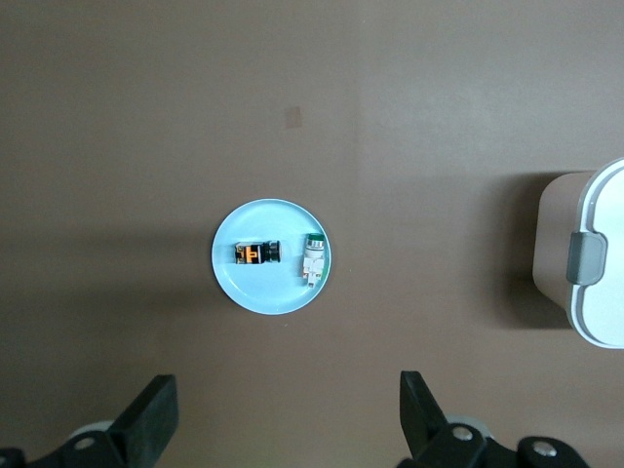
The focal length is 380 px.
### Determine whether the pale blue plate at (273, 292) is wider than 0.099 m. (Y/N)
Y

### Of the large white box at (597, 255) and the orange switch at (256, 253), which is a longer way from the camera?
The orange switch

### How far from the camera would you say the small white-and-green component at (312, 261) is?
Approx. 0.571 m

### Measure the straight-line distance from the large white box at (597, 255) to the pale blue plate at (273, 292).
Approx. 0.444 m

